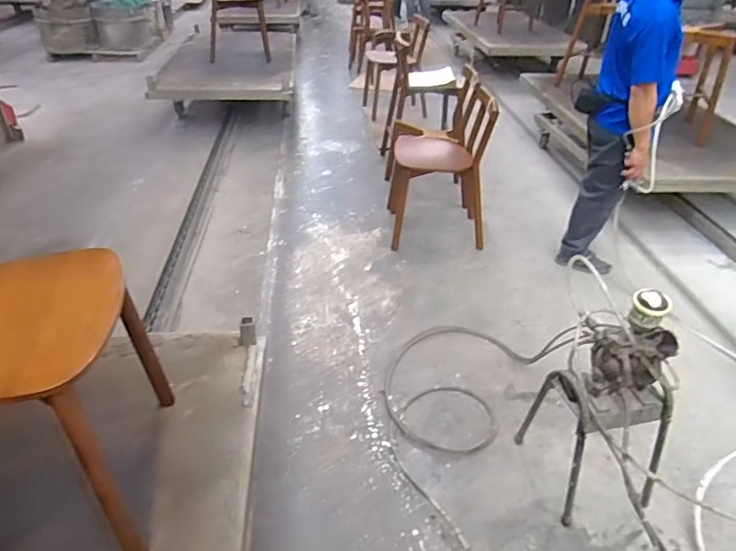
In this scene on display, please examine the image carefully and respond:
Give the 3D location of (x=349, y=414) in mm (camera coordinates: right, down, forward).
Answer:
(-73, 539, 2049)

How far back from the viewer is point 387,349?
2.381 metres

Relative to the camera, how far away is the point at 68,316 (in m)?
1.004

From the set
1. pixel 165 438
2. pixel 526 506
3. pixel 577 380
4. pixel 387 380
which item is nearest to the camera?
pixel 165 438

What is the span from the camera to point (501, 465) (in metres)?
1.817

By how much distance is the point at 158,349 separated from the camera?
1681mm

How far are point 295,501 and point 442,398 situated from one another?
747 millimetres

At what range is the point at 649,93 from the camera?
2.247 meters

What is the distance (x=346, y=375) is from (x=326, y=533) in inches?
28.23

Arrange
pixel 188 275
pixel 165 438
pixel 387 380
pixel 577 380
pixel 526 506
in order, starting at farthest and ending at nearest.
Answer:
pixel 188 275, pixel 387 380, pixel 526 506, pixel 577 380, pixel 165 438

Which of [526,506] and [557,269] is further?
[557,269]

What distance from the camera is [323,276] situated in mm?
2948

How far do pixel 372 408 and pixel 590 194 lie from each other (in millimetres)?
1589

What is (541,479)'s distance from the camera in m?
1.869

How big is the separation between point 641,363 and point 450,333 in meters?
1.043

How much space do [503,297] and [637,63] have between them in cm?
116.7

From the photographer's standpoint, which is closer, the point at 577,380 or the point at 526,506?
the point at 577,380

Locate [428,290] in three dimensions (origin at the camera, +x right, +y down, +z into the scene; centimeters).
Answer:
(32.3, 8.1, 282.3)

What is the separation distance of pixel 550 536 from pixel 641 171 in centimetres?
166.4

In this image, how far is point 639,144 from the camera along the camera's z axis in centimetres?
238.1

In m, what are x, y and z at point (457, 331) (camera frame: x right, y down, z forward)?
(0.425, 0.268, 2.525)

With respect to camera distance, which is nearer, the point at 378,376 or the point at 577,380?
the point at 577,380

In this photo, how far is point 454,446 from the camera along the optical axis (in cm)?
195.4
